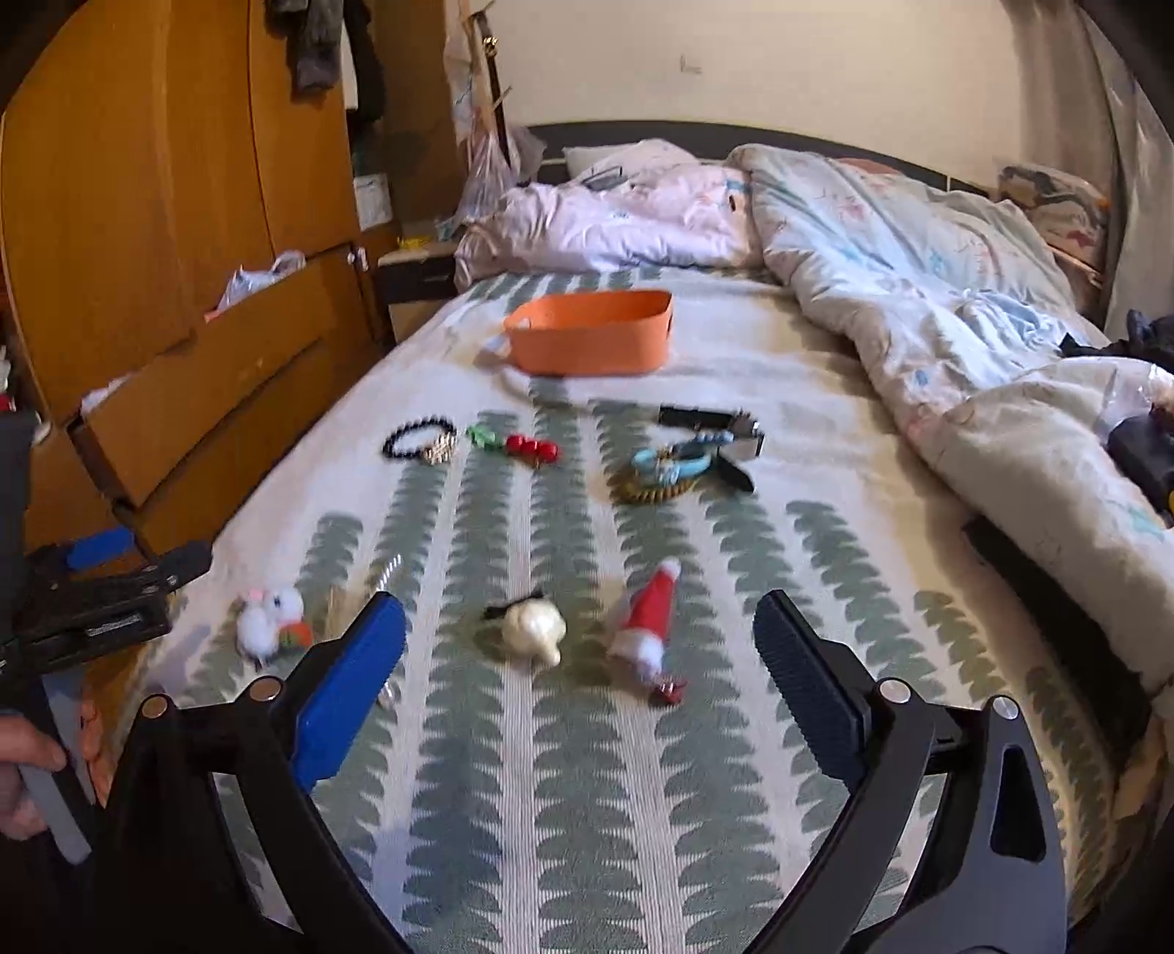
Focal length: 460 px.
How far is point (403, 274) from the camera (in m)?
1.488
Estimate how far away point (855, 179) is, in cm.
88.7
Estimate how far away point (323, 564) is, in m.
0.306
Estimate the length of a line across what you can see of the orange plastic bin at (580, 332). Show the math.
Actual span ≈ 18.8 cm
Edges: (506, 335), (668, 332)
Span in the image = sqrt((668 - 506)^2 + (335 - 332)^2) = 162 px
